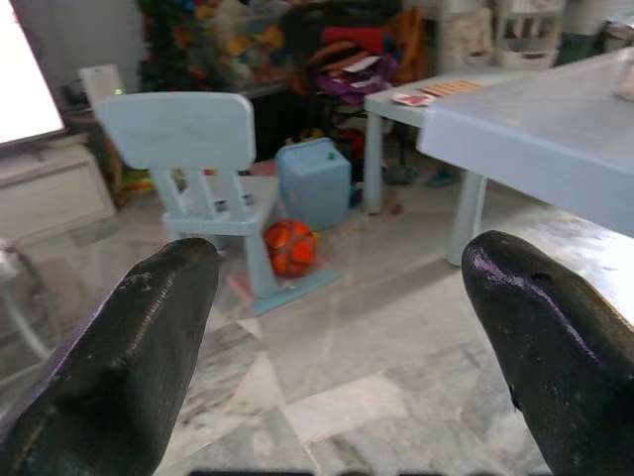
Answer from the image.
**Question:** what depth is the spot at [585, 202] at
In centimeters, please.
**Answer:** 26.5

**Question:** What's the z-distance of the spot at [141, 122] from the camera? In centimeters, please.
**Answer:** 90.5

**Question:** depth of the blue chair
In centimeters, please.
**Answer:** 94.9

